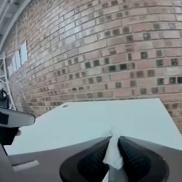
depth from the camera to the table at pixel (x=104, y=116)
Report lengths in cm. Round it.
41cm

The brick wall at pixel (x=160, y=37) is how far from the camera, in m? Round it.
0.35m

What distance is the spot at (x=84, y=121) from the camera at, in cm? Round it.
40cm

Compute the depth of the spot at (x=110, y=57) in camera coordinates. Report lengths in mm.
550mm

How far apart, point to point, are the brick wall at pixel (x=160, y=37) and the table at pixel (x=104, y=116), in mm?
575mm

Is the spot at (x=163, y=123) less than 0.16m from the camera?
No

